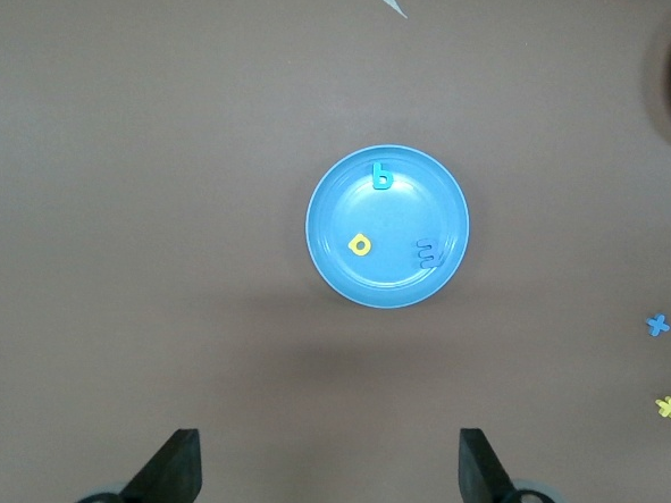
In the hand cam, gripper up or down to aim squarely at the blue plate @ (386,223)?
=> Needs to go up.
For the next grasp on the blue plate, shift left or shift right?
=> Right for the blue plate.
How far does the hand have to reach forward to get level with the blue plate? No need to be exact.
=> 39cm from the fingertips.
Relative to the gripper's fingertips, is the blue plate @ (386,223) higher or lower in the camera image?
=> In the camera image, the blue plate @ (386,223) appears higher than the gripper's fingertips.
